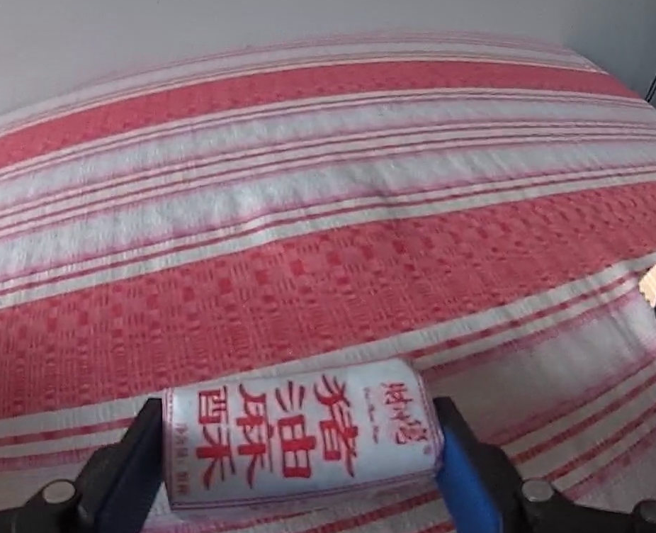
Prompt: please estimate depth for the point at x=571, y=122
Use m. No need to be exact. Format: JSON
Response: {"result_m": 0.24}

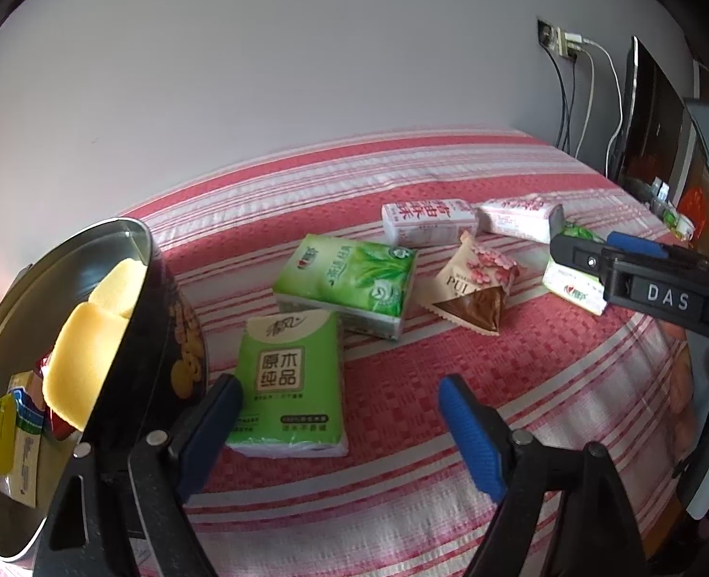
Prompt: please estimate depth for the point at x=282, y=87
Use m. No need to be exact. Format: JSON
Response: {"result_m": 0.31}

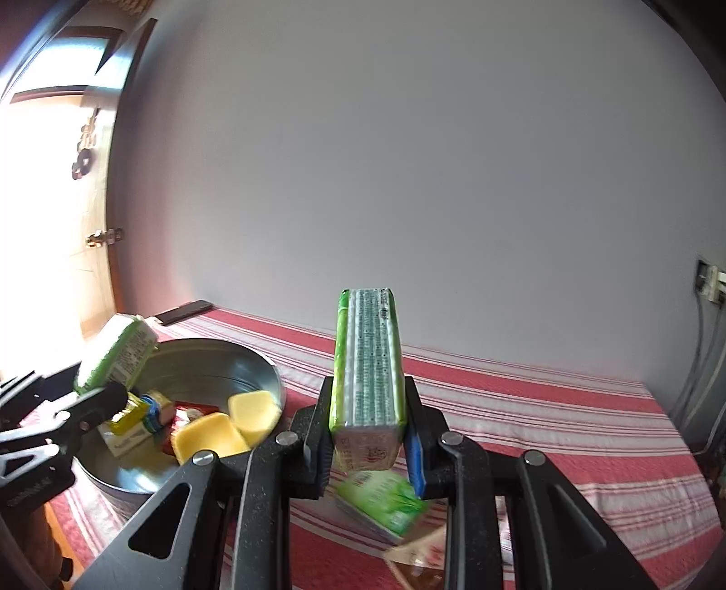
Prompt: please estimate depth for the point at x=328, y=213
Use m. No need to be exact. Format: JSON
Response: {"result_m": 0.52}

